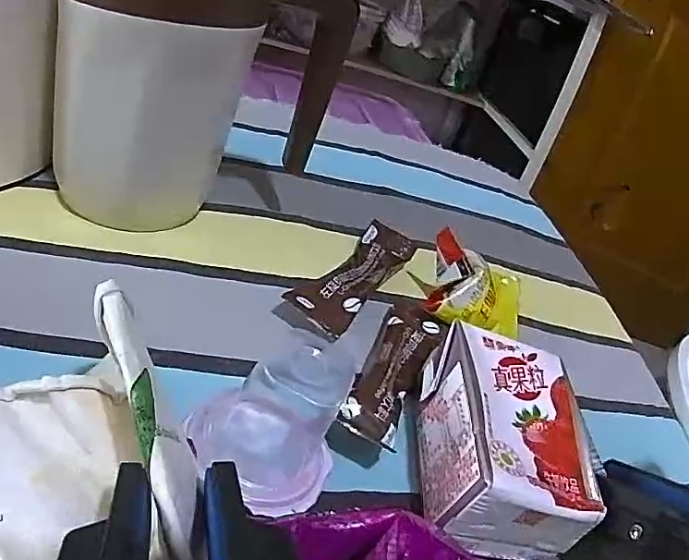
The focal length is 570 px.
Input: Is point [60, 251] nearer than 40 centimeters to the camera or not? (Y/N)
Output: Y
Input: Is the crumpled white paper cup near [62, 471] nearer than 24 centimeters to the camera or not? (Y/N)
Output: Y
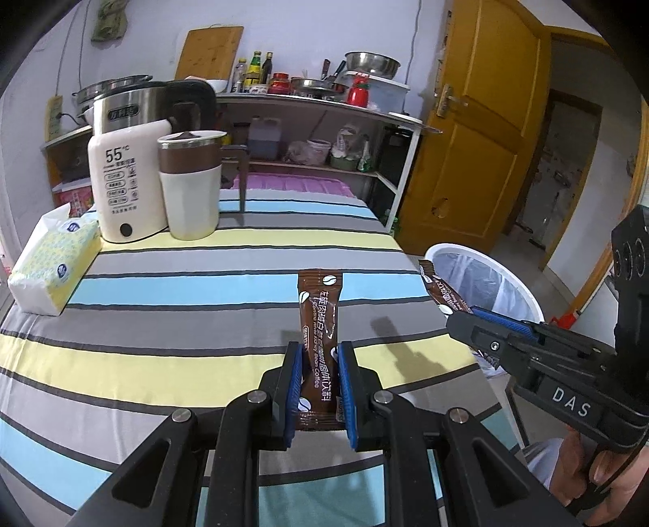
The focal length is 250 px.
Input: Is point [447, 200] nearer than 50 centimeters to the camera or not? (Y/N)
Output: N
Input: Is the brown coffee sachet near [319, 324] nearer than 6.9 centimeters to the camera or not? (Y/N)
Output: N
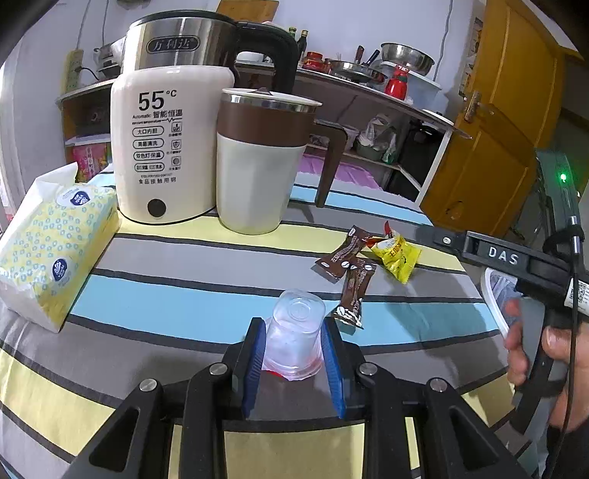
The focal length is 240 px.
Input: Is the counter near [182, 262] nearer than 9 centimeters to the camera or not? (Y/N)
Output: N
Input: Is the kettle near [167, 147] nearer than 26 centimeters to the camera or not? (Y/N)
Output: Y
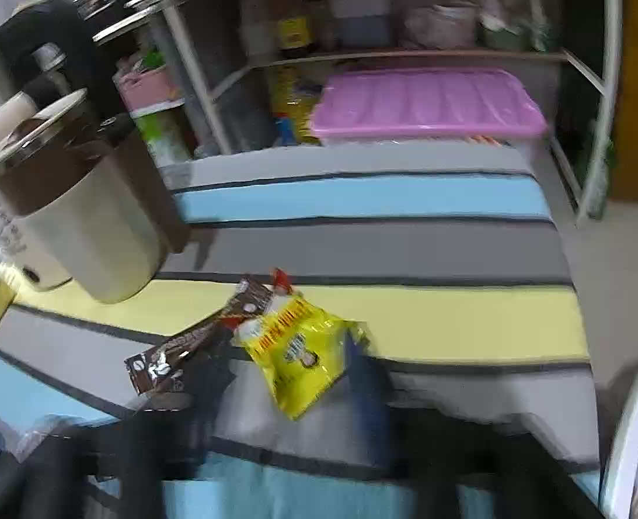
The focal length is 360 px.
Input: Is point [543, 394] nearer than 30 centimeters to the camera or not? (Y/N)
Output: Y
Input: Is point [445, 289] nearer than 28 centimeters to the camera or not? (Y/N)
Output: Y
